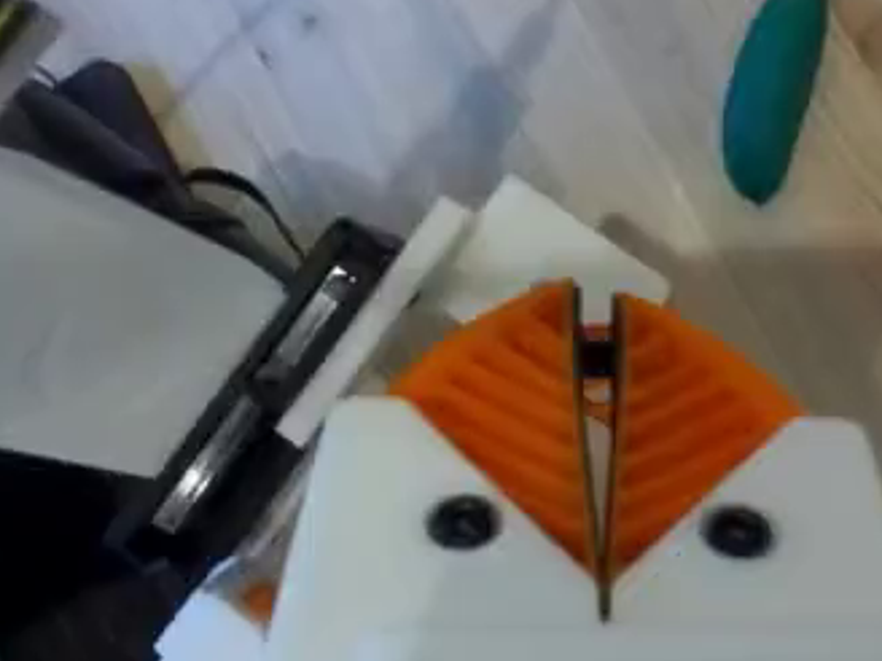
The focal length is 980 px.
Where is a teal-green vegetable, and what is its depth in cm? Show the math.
Pixel: (773, 84)
Opposite edges: (732, 74), (809, 98)
Size in pixels = √((809 - 732)² + (98 - 74)²) = 81 px
Actual size ≈ 3.2 cm
Depth = focal length · actual size / size in pixels = 980 · 3.2 / 81 = 38.7 cm
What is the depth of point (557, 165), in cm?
42.6
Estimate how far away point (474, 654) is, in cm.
10.8
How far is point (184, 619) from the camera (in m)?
0.255
